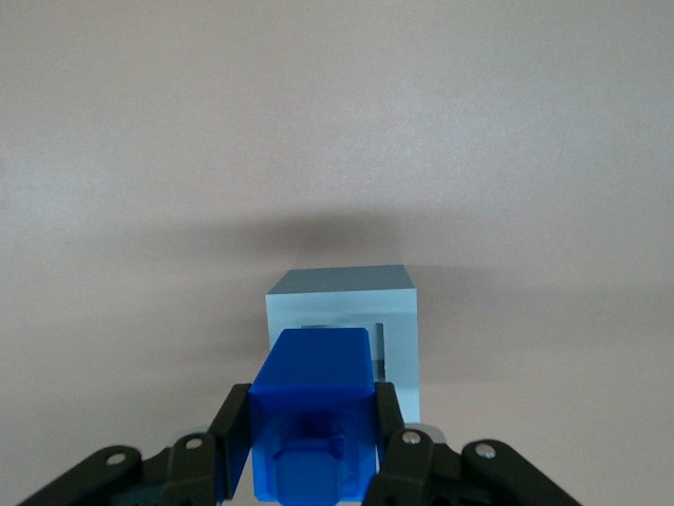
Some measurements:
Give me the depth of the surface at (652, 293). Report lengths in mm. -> 311 millimeters
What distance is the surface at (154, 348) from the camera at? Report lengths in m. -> 0.338 meters
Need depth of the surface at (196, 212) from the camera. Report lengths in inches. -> 12.5 inches
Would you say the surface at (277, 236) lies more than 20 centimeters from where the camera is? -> yes
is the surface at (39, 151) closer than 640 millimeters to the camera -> yes
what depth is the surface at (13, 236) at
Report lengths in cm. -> 32.9 centimeters
